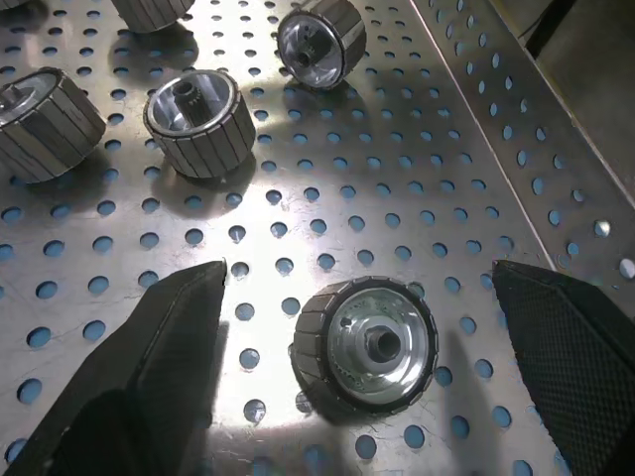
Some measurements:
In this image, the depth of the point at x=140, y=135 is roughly 0.15 meters.
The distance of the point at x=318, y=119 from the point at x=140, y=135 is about 0.07 meters.
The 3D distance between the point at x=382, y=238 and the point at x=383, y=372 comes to 0.06 meters.
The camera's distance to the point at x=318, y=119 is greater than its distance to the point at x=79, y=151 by 0.04 meters.
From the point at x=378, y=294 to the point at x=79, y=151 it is 0.11 meters.
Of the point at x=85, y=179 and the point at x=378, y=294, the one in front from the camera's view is the point at x=378, y=294.
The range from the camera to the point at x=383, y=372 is 0.10 meters.
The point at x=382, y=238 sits 0.14 meters from the camera.
